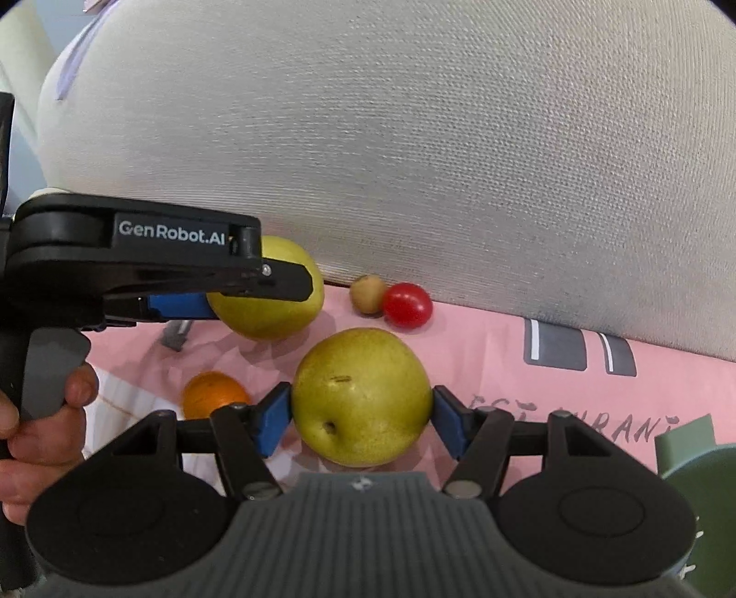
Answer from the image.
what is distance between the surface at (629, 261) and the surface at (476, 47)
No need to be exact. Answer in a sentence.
Taking depth into account, the surface at (629, 261) and the surface at (476, 47) are 15 centimeters apart.
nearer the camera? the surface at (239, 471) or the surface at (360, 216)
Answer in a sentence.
Comparing how far the surface at (239, 471) and the surface at (360, 216) are from the camera, the nearer is the surface at (239, 471).
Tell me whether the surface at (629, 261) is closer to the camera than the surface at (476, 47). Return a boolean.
false
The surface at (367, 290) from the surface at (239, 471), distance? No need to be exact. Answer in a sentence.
The direct distance between the surface at (367, 290) and the surface at (239, 471) works out to 17 centimeters.
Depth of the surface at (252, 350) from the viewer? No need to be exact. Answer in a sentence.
In this image, the depth of the surface at (252, 350) is roughly 22 centimeters.
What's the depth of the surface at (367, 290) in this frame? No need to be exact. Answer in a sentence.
Seen from the camera, the surface at (367, 290) lies at a depth of 22 centimeters.
